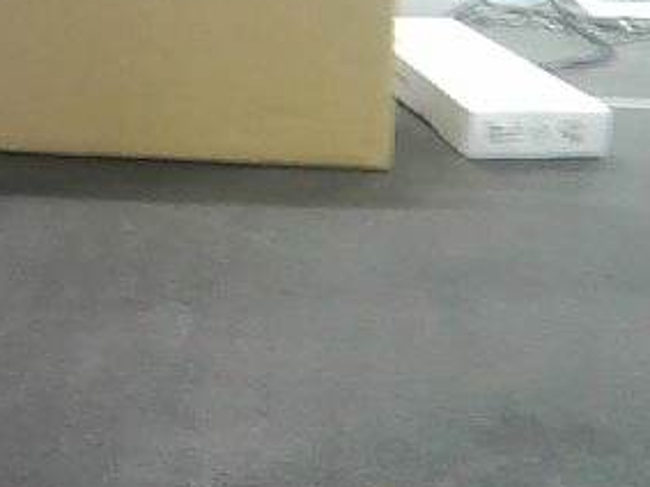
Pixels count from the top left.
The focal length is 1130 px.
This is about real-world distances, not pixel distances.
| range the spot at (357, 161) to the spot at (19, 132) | 29.6 cm. |
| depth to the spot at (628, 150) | 110.8 cm. |
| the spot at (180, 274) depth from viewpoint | 73.5 cm. |
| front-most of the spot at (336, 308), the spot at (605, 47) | The spot at (336, 308). |
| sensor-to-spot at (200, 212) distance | 86.5 cm. |
